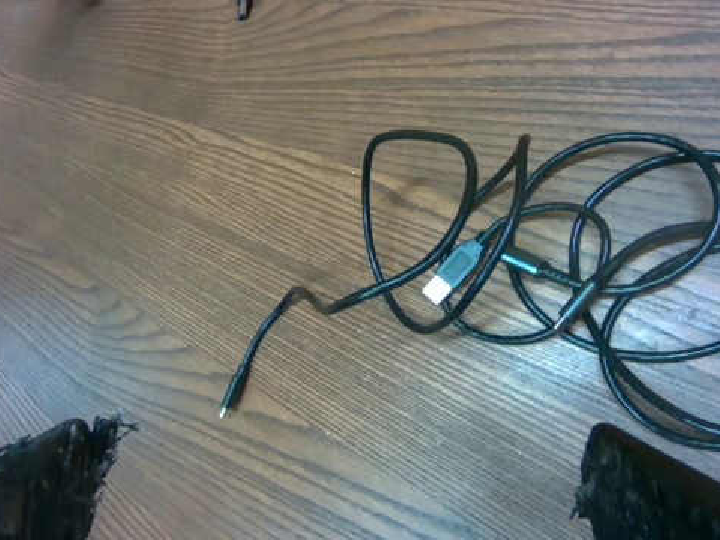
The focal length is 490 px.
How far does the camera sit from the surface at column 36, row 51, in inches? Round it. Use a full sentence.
The estimated depth of the surface at column 36, row 51 from the camera is 22 in.
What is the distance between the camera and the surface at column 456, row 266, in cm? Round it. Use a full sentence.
The surface at column 456, row 266 lies at roughly 27 cm from the camera.
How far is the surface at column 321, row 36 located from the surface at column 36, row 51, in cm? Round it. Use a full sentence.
Taking depth into account, the surface at column 321, row 36 and the surface at column 36, row 51 are 42 cm apart.
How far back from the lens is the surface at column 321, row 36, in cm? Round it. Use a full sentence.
Relative to the camera, the surface at column 321, row 36 sits at a depth of 37 cm.
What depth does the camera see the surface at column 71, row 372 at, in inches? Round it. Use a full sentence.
The estimated depth of the surface at column 71, row 372 from the camera is 16 in.
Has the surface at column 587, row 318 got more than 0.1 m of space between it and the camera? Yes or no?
Yes
